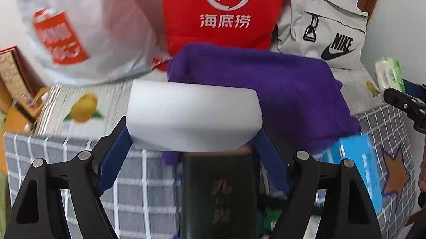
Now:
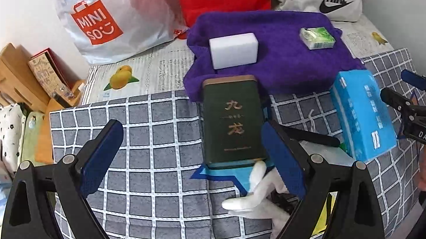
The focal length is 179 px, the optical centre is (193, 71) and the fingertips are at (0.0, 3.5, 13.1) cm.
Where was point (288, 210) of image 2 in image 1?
out of view
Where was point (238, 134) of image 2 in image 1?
[224, 220]
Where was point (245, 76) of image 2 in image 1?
[239, 149]
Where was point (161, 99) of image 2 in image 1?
[129, 154]
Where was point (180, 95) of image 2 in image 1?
[152, 154]
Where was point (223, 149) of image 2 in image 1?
[205, 234]
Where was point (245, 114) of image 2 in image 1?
[235, 198]
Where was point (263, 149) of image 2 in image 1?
[252, 236]
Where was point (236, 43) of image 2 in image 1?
[228, 92]
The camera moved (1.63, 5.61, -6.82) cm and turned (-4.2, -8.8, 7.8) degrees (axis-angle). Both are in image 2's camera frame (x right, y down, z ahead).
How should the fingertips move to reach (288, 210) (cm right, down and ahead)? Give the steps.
Match in image 1: out of view, so can't triangulate
Depth by eye ≈ 15.9 cm
Right of the camera ≈ 12.7 cm
Down from the camera ≈ 18.5 cm
From the fingertips = (right, down, depth) − fingertips = (12.7, 18.5, 15.9) − (0.0, 3.5, 13.1) = (12.7, 15.0, 2.8) cm
Would closing now pinch that exact spot? no
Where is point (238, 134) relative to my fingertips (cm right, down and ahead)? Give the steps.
Match in image 1: (224, 220)
Lens distortion: too large to triangulate
Depth by eye ≈ 19.7 cm
Right of the camera ≈ 5.3 cm
Down from the camera ≈ 7.4 cm
From the fingertips = (right, down, depth) − fingertips = (5.3, 7.4, 19.7) − (0.0, 3.5, 13.1) = (5.3, 3.9, 6.6) cm
Would closing now pinch that exact spot? no
